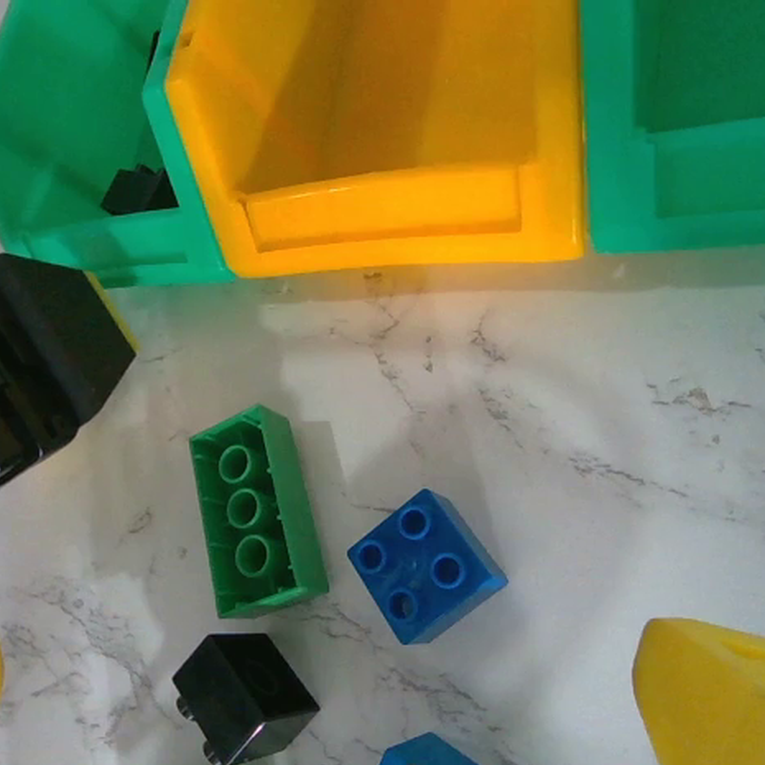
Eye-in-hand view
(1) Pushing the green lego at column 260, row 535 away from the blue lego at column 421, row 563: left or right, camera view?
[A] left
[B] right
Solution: [A] left
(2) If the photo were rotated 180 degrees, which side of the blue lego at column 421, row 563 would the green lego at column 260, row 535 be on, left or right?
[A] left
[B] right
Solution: [B] right
